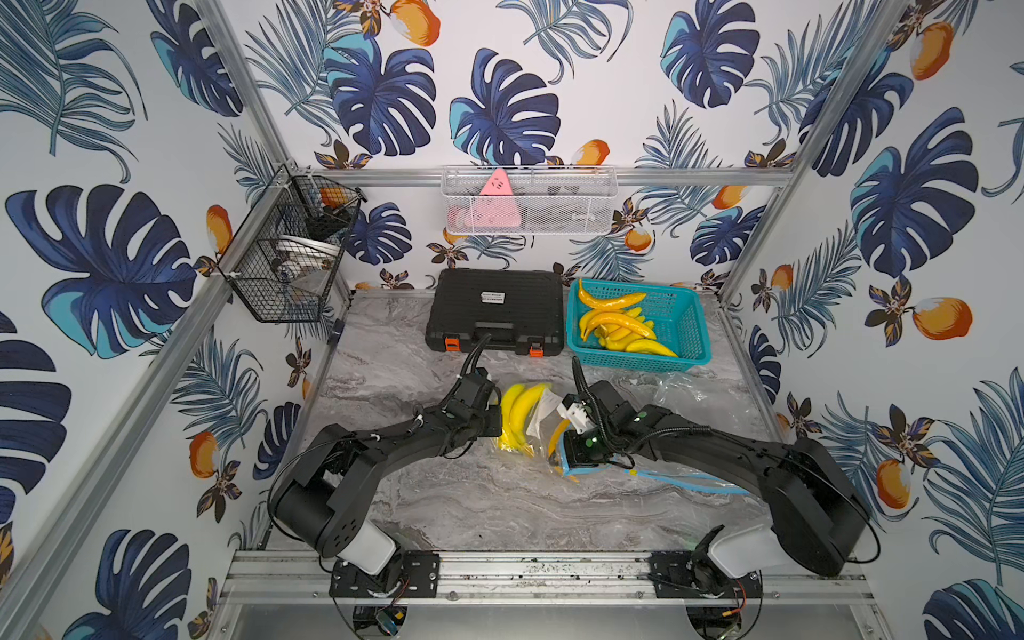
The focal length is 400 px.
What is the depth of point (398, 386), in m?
1.032
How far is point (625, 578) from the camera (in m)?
0.769
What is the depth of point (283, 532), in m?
0.456
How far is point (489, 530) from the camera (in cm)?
82.0
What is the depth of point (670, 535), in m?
0.813
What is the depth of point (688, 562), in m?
0.762
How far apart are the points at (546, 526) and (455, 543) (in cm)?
18.7
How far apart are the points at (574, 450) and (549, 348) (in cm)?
35.4
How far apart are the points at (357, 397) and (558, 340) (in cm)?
53.6
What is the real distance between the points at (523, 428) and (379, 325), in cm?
55.7
